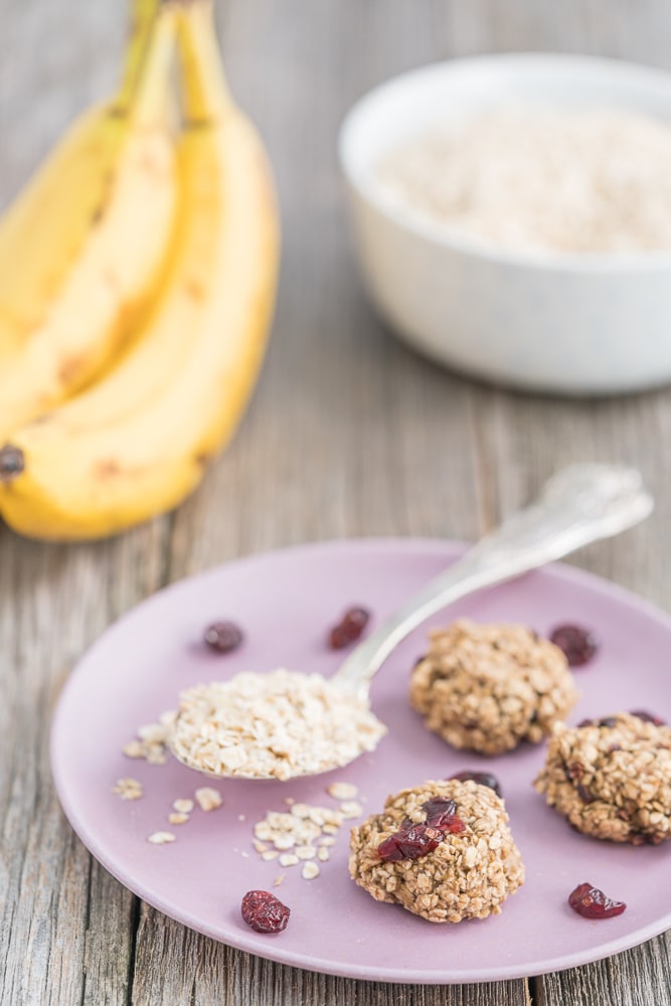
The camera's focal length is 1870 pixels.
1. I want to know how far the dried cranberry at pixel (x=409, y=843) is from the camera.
It's 51.1cm away.
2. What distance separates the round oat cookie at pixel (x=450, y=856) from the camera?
51.0cm or so.
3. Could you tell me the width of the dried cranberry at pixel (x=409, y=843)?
That'd be about 1.0cm.
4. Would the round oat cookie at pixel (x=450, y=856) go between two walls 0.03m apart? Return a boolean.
false
